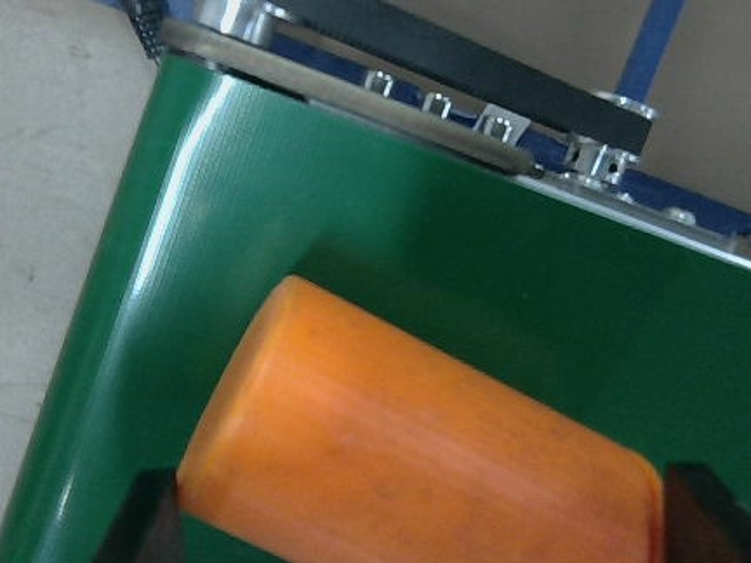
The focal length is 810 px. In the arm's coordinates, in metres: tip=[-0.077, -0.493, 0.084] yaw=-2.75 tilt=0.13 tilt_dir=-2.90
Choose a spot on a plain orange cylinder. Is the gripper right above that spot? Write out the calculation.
Plain orange cylinder: at (353, 450)
Going straight down, the gripper lands at: (415, 486)
Gap right in the image ≈ -0.014 m
Gap up in the image ≈ 0.018 m
Image right, in the arm's axes = (cos(yaw), sin(yaw)) = (cos(-2.75), sin(-2.75)) = (-0.924, -0.382)
Image up, in the arm's axes = (-sin(yaw), cos(yaw)) = (0.382, -0.924)
Move = gap right × image right + gap up × image up = -0.014 × (-0.924, -0.382) + 0.018 × (0.382, -0.924) = (0.020, -0.011) m
New position = tip + move = (-0.077, -0.493) + (0.020, -0.011) = (-0.057, -0.504) m
Length of the move = √(0.020² + (-0.011)²) = 0.023 m
Lined up (within 0.02 m)? 0.023 ≥ 0.02, so no
